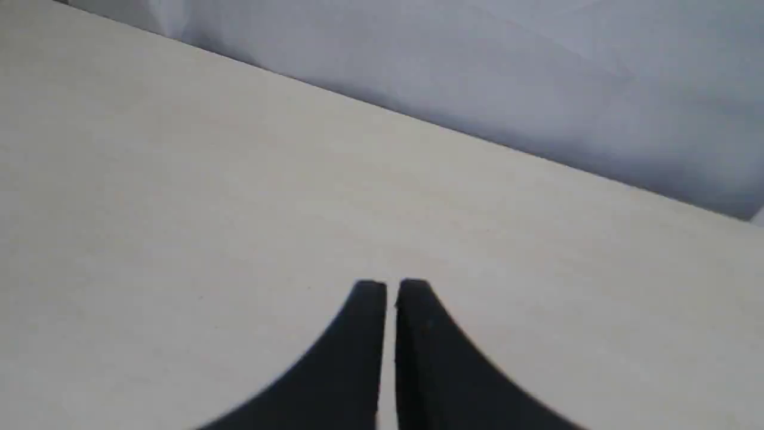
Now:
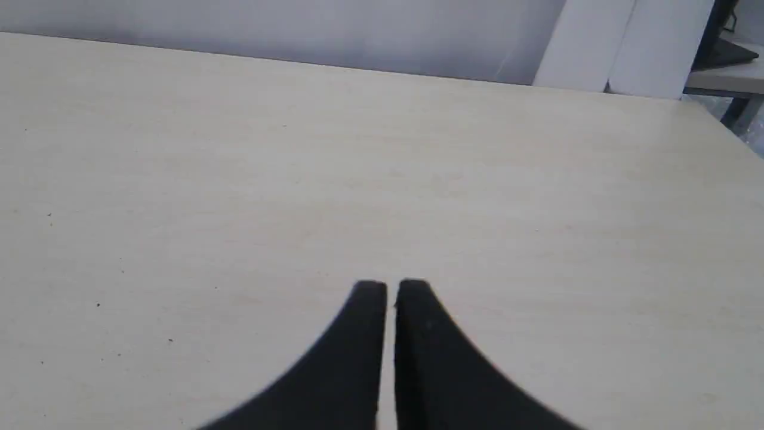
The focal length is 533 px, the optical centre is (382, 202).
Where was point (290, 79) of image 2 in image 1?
[502, 174]
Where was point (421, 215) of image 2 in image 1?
[582, 373]
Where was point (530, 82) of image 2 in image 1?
[746, 215]
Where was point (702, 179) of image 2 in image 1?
out of view
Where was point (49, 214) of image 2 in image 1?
[307, 294]
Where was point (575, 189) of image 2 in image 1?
[745, 380]
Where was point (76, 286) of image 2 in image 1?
hidden
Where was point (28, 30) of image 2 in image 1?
[306, 78]
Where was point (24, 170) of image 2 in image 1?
[295, 245]
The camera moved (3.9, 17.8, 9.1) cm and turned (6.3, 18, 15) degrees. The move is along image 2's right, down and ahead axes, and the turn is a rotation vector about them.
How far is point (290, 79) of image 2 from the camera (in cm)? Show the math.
Match in image 1: (502, 174)
Lens distortion: small
With the camera's turn undone = (502, 174) rotated by (-6.3, -18, -15) degrees = (331, 225)
Shift in y = 225 - 79 = 146 px
Pixels from centre = 225 - 202 = 23 px
Depth = (focal length * move down - pixels from centre * move ahead) / shift = (533 * 17.8 - 23 * 9.1) / 146 = (9487.4 - 209.3) / 146 = 9278.1 / 146 = 63.5 cm
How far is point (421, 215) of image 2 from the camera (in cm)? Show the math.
Match in image 1: (582, 373)
Lens distortion: small
With the camera's turn undone = (582, 373) rotated by (-6.3, -18, -15) degrees = (454, 389)
Shift in y = 389 - 215 = 174 px
Pixels from centre = 389 - 202 = 187 px
Depth = (focal length * move down - pixels from centre * move ahead) / shift = (533 * 17.8 - 187 * 9.1) / 174 = (9487.4 - 1701.7) / 174 = 7785.7 / 174 = 44.7 cm
